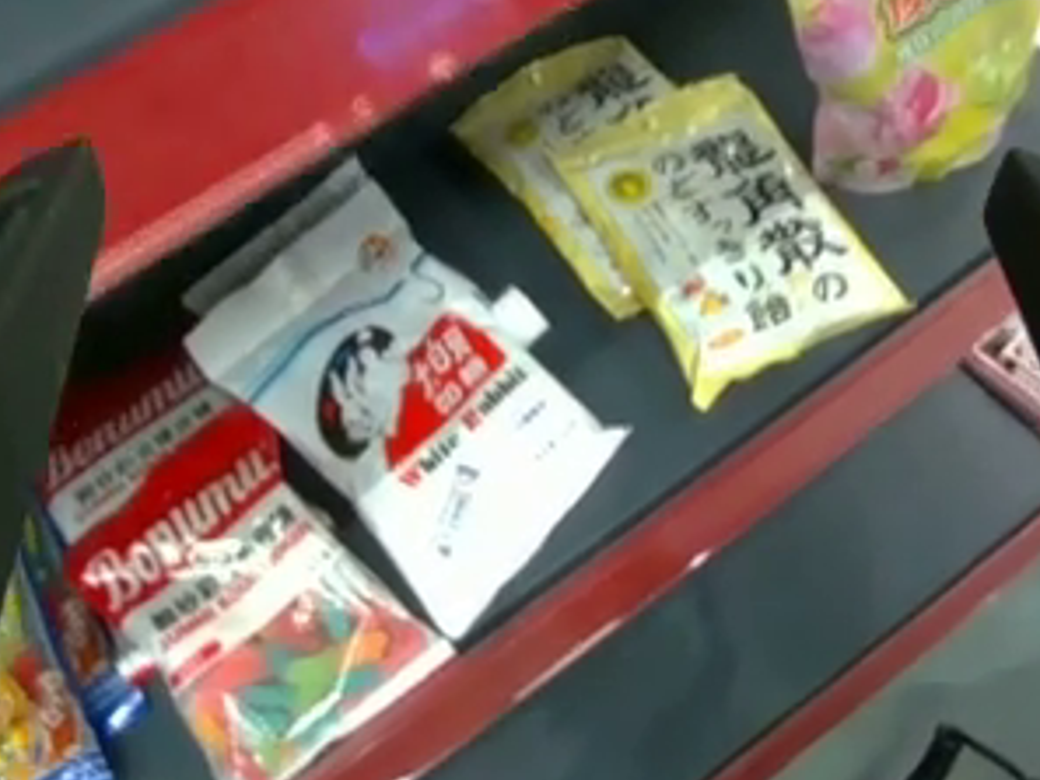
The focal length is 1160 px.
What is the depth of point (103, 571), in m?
0.58
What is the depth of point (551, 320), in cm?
66.2
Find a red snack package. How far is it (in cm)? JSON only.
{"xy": [285, 648], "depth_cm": 56.0}
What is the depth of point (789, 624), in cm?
93.6
